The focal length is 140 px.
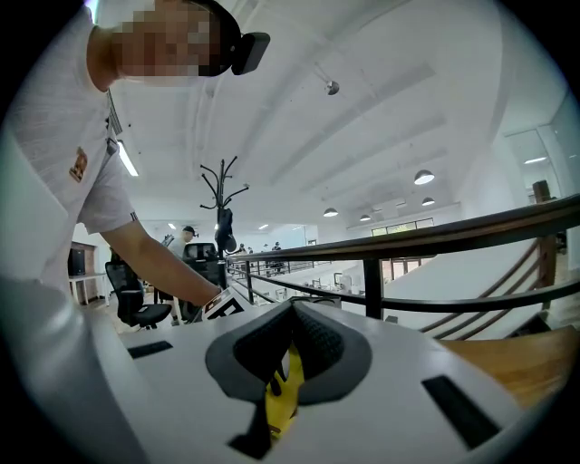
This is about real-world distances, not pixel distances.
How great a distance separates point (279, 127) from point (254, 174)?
2230 millimetres

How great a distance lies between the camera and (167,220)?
4.117 m

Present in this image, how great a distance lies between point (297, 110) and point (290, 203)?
4071mm

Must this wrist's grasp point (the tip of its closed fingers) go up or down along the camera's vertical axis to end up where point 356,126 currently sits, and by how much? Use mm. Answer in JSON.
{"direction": "up", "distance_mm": 2977}

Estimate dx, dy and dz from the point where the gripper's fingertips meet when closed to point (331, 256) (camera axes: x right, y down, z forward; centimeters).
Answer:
(18.6, 5.6, 47.2)

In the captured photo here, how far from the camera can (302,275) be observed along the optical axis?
250.18 inches

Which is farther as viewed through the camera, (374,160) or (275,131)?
(374,160)

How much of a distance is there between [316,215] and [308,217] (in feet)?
1.679

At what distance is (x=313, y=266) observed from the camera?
660.6 centimetres

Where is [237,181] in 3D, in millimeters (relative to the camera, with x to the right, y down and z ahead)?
(-2095, -2017, 5099)

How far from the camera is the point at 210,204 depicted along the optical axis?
4.737 metres

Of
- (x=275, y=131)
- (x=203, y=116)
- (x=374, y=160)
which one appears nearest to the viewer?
(x=203, y=116)

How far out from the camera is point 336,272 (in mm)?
6942

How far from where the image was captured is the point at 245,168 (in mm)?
4461

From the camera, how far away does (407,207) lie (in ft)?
18.522

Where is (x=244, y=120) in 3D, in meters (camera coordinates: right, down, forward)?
(-1.098, -2.677, 2.641)

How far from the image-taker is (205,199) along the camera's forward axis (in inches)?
181.52

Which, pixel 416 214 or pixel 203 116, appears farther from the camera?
pixel 416 214

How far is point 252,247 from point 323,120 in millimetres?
5684

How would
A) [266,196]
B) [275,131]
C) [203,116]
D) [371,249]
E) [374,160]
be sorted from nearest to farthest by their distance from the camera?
[371,249], [203,116], [275,131], [374,160], [266,196]

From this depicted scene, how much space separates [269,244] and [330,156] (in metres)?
4.671

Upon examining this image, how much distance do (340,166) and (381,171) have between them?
191.8 centimetres

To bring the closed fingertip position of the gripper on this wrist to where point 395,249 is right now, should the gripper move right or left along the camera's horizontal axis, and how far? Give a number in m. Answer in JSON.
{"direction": "right", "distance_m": 0.333}

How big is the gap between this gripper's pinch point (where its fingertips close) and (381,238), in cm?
42.7

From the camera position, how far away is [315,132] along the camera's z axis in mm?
3354

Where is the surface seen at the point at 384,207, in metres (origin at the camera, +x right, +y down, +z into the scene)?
(5.010, -1.276, 6.364)

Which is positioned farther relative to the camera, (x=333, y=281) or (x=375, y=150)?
(x=333, y=281)
